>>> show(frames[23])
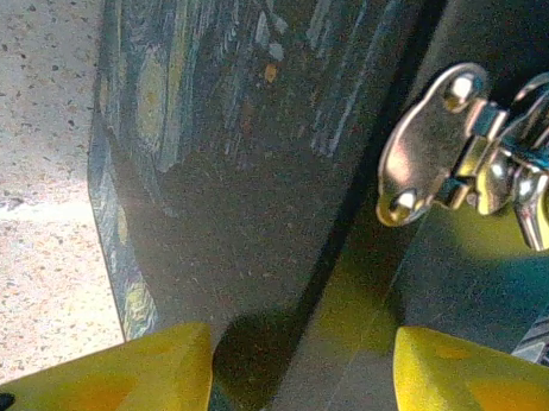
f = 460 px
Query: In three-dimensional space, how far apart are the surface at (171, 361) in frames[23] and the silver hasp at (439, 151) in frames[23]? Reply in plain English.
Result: Somewhere around 5.3 centimeters.
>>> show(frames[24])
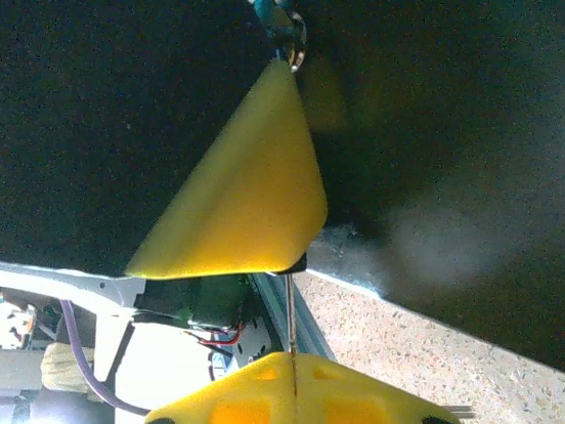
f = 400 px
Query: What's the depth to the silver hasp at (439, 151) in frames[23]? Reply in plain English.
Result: Somewhere near 6.6 centimeters.
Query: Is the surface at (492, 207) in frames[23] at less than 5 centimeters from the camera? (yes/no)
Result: no
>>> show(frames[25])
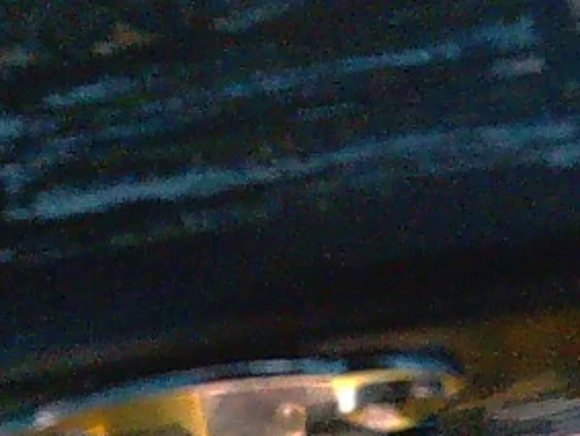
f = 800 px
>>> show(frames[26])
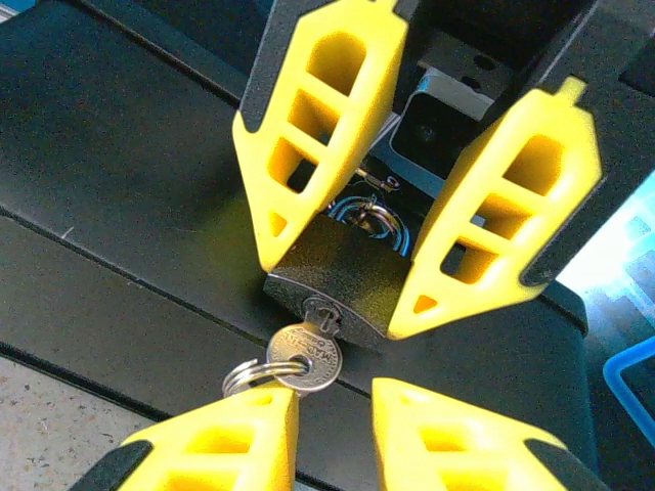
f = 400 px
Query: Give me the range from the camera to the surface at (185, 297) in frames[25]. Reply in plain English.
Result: Roughly 5.5 centimeters from the viewpoint.
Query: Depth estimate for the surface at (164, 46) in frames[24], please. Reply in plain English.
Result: Looks like 5.1 centimeters.
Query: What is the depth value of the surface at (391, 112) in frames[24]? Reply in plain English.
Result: Depth: 7.0 centimeters.
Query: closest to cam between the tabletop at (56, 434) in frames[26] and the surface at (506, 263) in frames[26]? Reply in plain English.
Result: the surface at (506, 263) in frames[26]
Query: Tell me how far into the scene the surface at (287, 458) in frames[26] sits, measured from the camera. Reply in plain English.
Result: Close to 7.5 centimeters.
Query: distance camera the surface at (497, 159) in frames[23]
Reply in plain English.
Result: The camera is 7.1 centimeters from the surface at (497, 159) in frames[23].
